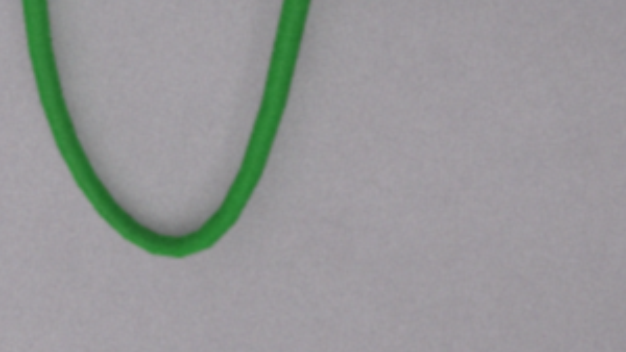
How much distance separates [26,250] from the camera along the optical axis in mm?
235

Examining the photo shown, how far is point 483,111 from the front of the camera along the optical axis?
171 millimetres

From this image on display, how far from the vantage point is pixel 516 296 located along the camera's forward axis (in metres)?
0.193

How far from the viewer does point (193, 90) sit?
189 mm

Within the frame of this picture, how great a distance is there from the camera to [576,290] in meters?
0.187

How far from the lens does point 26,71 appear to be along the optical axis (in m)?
0.200

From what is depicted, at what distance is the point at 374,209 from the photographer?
0.192 metres

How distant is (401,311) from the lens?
0.675 ft

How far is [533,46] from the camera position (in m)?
0.161
